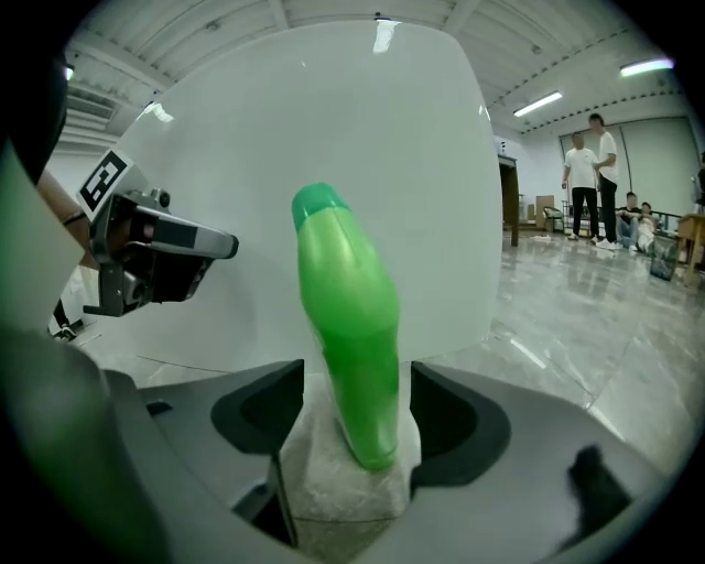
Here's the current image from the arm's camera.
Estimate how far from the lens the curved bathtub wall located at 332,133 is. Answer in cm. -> Close to 16.0 centimeters.
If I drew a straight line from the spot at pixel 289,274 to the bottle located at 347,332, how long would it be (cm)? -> Looks like 15.5 centimeters.
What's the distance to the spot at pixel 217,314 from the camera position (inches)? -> Close to 8.8 inches.
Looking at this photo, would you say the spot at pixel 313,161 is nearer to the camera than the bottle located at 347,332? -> no
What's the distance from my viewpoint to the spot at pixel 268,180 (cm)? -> I'd estimate 17.4 centimeters.
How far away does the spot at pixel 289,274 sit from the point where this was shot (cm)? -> It's 21.1 centimeters away.
